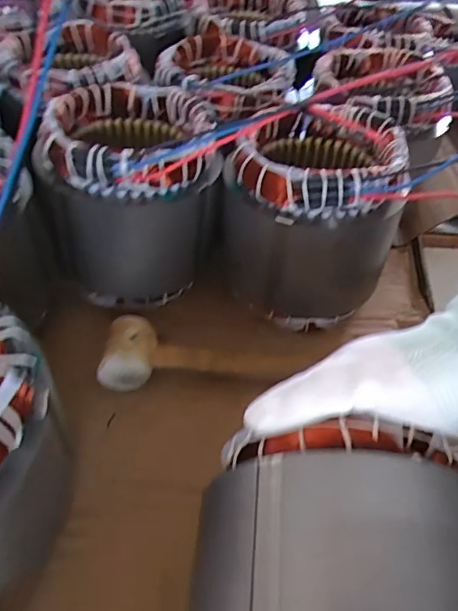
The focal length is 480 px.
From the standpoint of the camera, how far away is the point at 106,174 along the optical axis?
13.77 inches

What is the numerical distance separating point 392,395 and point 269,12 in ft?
2.021

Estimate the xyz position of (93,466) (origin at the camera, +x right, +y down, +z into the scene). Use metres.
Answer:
(-0.103, 0.122, 0.366)

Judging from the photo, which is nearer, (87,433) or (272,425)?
(272,425)

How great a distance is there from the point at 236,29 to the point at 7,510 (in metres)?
0.530

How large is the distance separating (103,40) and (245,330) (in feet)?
1.177

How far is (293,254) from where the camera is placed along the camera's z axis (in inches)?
15.56

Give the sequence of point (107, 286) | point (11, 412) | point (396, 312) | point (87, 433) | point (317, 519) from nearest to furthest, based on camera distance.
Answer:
point (317, 519), point (11, 412), point (87, 433), point (107, 286), point (396, 312)

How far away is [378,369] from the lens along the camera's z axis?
232mm

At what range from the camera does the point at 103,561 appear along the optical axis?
32.1 cm

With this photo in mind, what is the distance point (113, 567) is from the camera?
319 millimetres

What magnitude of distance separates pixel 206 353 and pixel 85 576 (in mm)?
181

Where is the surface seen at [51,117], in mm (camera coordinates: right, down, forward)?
(-140, -149, 383)

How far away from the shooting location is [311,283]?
1.434 ft

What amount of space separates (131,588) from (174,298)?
0.244 m

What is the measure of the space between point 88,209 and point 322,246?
187 millimetres

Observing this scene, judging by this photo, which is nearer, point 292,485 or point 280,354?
point 292,485

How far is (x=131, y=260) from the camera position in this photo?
1.361ft

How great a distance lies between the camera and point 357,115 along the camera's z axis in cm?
41.6

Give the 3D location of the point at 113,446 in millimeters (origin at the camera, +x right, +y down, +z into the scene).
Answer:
(-90, 110, 377)

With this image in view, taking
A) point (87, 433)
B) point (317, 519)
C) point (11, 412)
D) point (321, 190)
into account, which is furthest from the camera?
point (87, 433)

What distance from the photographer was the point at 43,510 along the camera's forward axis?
268 millimetres

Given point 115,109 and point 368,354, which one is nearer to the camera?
point 368,354
